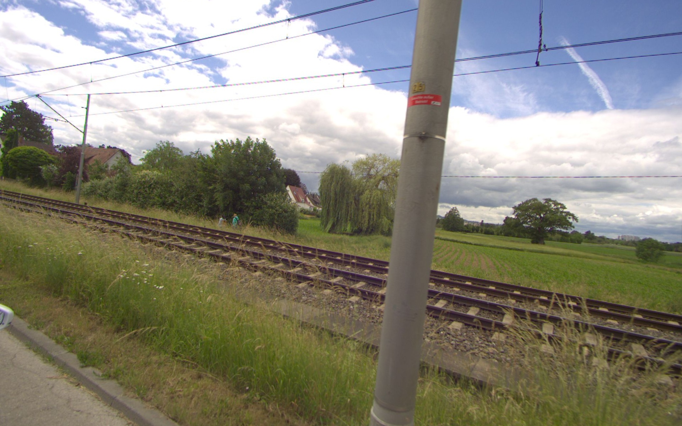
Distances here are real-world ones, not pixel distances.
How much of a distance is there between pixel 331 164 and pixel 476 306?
48942 mm

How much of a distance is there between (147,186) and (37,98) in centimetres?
1124

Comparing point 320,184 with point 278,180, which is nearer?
point 278,180

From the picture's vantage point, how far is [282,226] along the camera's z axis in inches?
1046

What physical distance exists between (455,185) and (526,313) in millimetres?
6252

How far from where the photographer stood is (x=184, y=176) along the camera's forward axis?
31.3 meters

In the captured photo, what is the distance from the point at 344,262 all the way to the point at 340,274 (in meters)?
2.00

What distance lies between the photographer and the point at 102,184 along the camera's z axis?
4111 cm

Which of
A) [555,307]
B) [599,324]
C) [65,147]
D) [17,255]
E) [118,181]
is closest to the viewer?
[17,255]

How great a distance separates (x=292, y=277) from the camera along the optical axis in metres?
7.80

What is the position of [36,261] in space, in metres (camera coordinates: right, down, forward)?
(-4.53, 0.56, 5.18)

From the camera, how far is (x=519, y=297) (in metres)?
8.47

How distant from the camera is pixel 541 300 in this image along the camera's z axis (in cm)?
822

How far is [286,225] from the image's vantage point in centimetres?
2693

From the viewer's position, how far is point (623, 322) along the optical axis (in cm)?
741

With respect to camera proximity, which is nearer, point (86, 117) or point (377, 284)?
point (377, 284)

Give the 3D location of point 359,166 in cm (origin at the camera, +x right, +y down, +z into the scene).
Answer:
(265, -847, 5484)

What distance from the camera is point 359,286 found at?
8.19 metres

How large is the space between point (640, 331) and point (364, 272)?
6.21 m

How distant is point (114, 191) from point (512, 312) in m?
43.2

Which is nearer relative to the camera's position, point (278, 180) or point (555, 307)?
point (555, 307)

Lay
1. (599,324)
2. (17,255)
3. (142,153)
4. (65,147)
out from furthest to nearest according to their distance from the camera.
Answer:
(142,153) → (65,147) → (599,324) → (17,255)

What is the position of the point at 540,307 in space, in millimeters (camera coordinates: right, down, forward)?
(4528, 1875, 8006)
